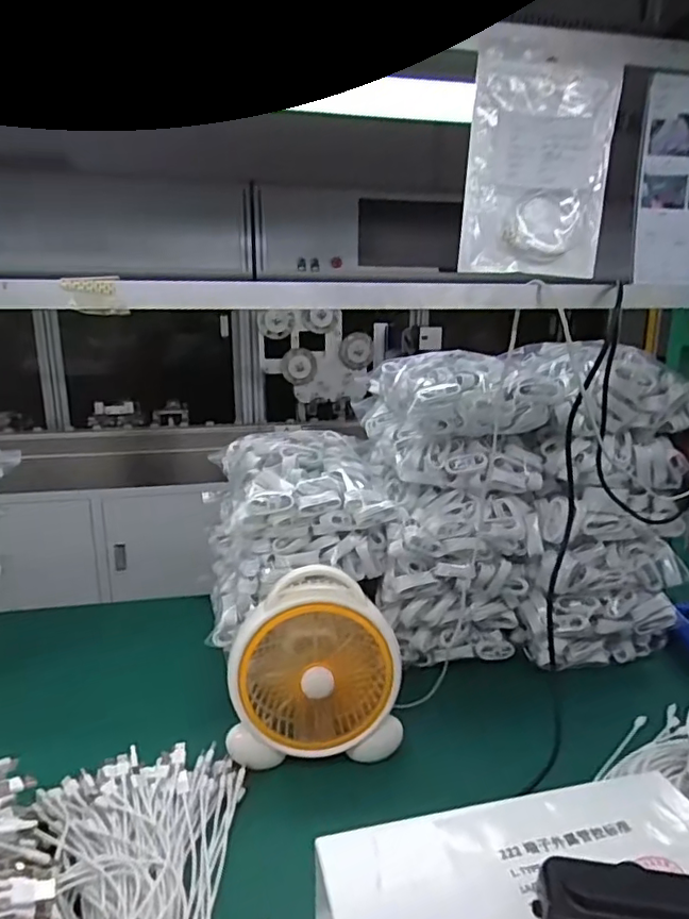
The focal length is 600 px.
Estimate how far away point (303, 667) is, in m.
0.705
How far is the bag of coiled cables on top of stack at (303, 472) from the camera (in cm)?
98.0
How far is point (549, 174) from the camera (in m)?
0.576
